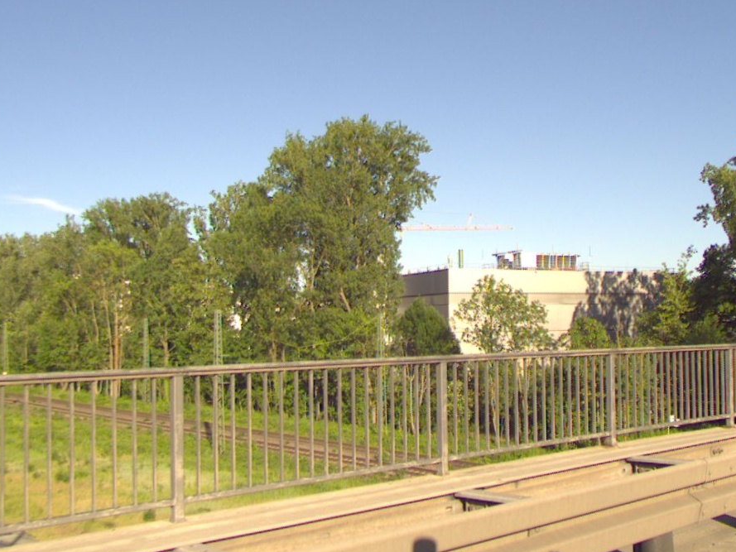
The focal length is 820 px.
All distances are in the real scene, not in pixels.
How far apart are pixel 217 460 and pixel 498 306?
26654 millimetres

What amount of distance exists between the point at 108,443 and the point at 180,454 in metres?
7.21

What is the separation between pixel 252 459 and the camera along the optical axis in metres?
59.3

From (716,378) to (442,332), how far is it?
69.7 metres

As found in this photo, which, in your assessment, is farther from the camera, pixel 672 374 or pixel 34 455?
pixel 34 455

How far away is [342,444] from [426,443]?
723 cm

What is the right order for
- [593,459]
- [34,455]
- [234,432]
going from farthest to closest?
1. [234,432]
2. [34,455]
3. [593,459]

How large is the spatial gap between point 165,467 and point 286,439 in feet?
59.3

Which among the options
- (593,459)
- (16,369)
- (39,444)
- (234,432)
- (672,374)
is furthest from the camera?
(234,432)

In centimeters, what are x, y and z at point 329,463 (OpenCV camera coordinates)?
(-280, 1306, 5885)

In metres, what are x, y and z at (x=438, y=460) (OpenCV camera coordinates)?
(5.22, 13.30, 60.93)

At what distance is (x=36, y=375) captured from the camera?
4.85 meters

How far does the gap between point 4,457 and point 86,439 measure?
630 cm

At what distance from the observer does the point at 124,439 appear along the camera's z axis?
229 ft

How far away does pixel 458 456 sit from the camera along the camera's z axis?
62.6 meters

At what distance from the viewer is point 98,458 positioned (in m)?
60.8

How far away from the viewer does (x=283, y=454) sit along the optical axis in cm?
6200

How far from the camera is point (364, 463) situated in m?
58.7

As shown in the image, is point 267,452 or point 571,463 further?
point 267,452

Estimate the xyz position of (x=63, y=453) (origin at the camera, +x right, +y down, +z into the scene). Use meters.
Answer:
(-23.23, 13.07, 62.53)

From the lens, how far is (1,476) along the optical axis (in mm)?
54433

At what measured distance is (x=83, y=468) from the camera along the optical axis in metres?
54.8

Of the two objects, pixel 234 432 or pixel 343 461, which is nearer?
pixel 343 461
